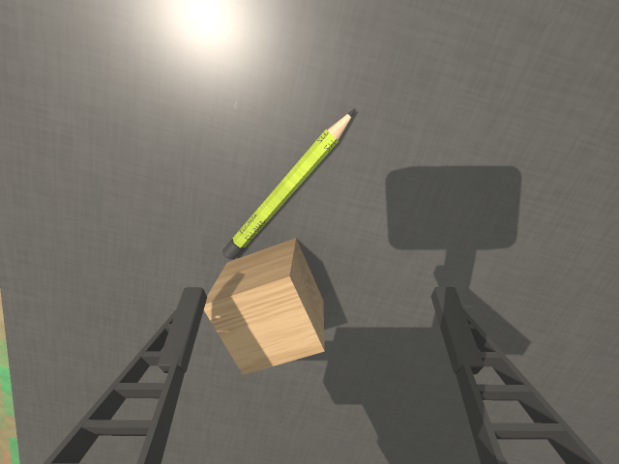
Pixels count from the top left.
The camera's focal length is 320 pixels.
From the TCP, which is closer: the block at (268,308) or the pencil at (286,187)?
The block.

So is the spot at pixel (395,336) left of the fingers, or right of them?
Right.

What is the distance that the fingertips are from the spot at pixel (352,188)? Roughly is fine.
About 69 millimeters.

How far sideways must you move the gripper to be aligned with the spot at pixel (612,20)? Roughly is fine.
135 millimeters to the right.

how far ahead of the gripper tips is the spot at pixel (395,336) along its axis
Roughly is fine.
About 23 millimeters.

